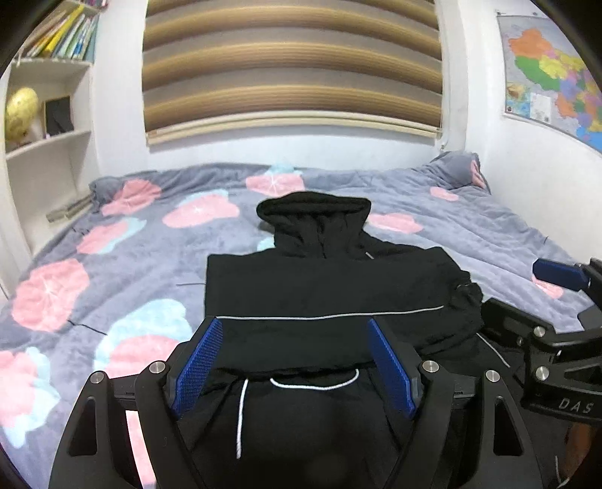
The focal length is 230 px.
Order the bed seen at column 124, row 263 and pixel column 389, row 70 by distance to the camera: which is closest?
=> The bed seen at column 124, row 263.
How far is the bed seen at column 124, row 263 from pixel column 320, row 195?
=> 49.7 cm.
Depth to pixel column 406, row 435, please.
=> 15.9 cm.
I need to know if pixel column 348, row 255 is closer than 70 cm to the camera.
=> Yes.
